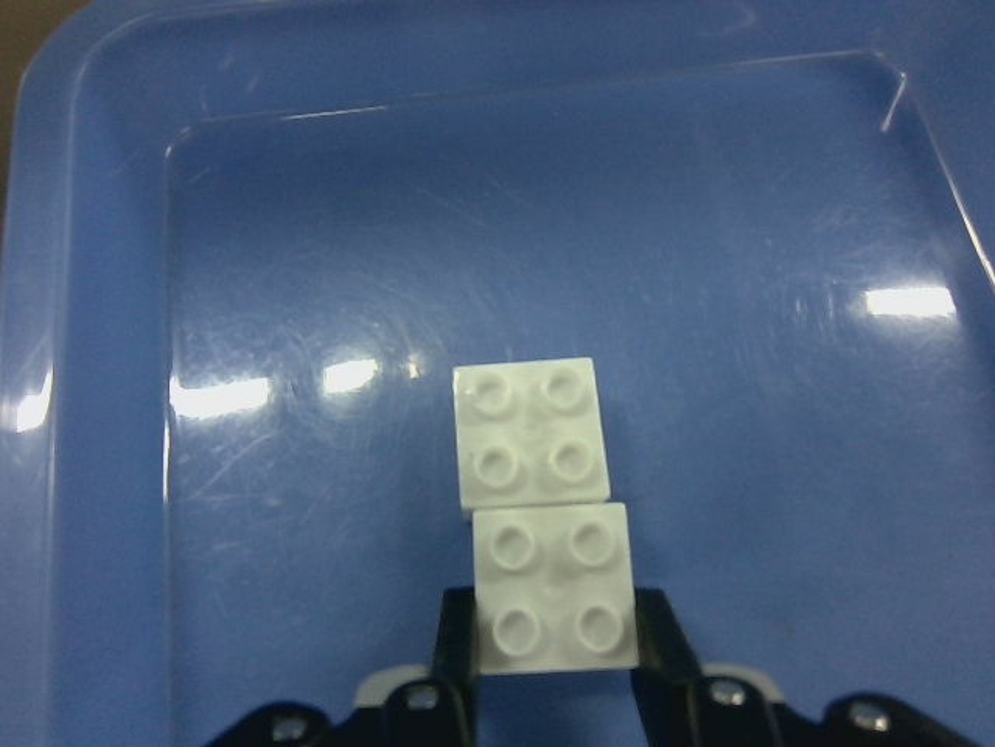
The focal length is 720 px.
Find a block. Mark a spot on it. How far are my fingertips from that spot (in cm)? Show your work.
Where the fingertips would meet: pixel (555, 639), depth ~ 16.0 cm
Block: pixel (551, 567), depth ~ 14.3 cm
Ahead = object depth - fingertip depth = 14.3 - 16.0 = -1.7 cm
Right of the fingertips ~ -0.2 cm
Down from the fingertips ~ -2.1 cm
Straight-line distance = sqrt(ahead**2 + right**2 + down**2) = sqrt((-1.7)**2 + (-0.2)**2 + (-2.1)**2) = 2.7 cm
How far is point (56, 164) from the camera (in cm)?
16.3
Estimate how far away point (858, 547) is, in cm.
16.7
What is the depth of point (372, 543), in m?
0.17
